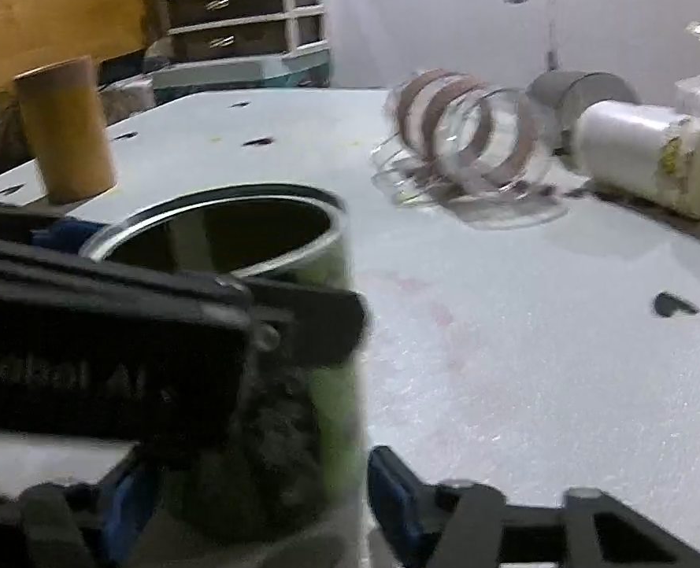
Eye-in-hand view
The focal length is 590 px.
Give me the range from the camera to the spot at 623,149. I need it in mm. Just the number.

348

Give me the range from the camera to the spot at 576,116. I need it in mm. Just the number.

409

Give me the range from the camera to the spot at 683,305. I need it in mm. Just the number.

251

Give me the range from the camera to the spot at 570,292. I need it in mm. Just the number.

270

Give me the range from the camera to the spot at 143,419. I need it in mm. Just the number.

77

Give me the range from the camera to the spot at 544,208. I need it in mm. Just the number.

364

